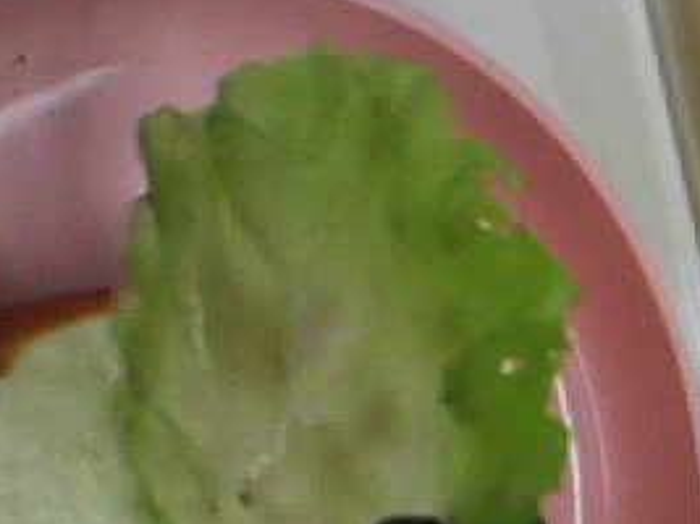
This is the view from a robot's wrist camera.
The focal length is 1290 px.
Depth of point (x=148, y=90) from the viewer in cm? 22.0 cm
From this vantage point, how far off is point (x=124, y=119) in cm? 21.9 cm
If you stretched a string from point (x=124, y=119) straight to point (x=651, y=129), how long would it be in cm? 14.0 cm
